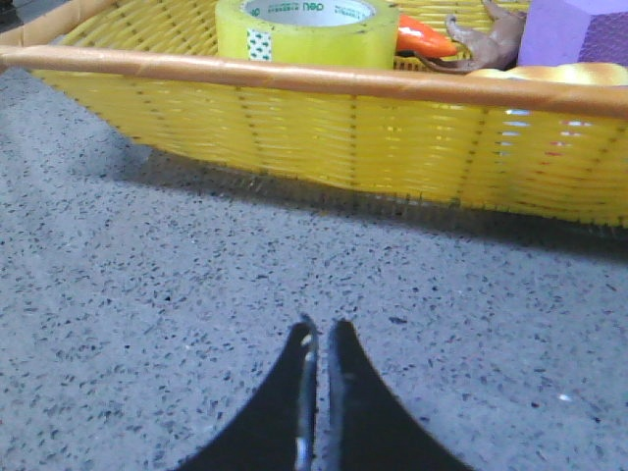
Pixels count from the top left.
Give a pixel on a carrot, and its distance along the optical axis in centimeters. If it isn't there, say 'absent'. Answer: [424, 38], 33.8 centimeters
Do you see a purple block anywhere? Answer: yes
